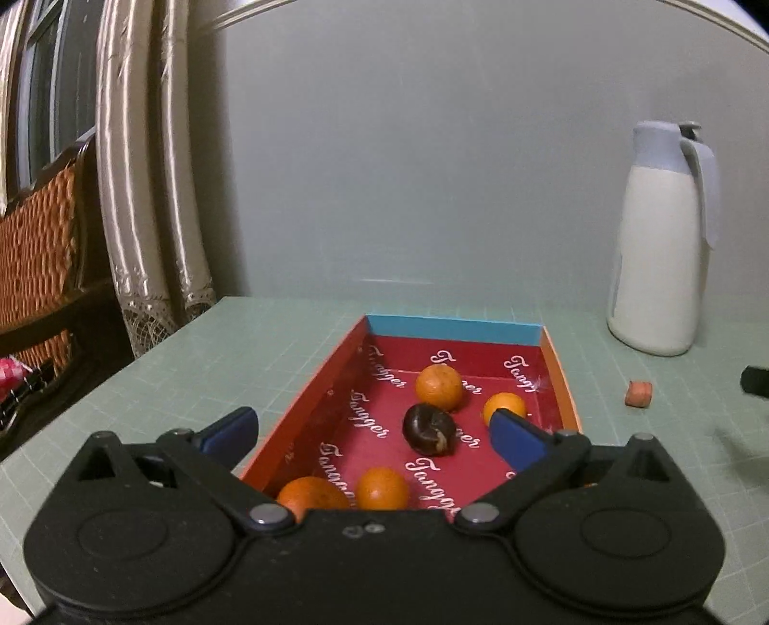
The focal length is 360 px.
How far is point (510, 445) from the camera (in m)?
0.120
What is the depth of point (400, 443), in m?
0.252
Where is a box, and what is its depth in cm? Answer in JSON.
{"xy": [340, 428], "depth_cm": 26.9}
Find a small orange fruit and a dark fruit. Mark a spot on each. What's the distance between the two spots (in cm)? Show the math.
Small orange fruit: pixel (511, 398), depth ≈ 24.4 cm
Dark fruit: pixel (428, 428), depth ≈ 23.3 cm
Offset in the image plane ≈ 6.5 cm
Depth offset = 24.4 − 23.3 = 1.1 cm
Distance = √(offset in the image plane² + depth offset²) = √(6.5² + 1.1²) = 6.6 cm
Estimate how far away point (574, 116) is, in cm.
38.0
